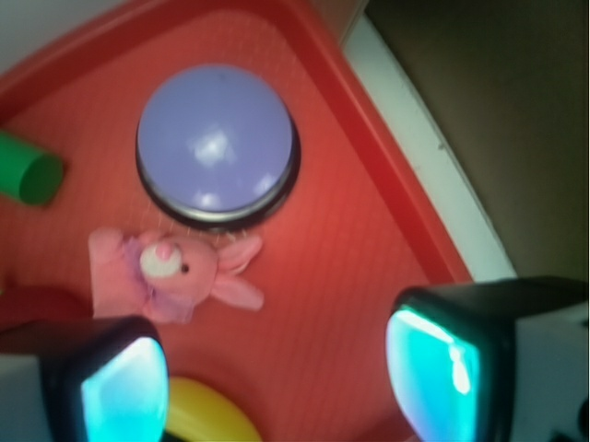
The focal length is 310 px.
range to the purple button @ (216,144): 13 centimeters
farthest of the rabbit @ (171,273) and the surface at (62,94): the surface at (62,94)
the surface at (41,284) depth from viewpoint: 16 centimeters
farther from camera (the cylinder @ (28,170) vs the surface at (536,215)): the surface at (536,215)
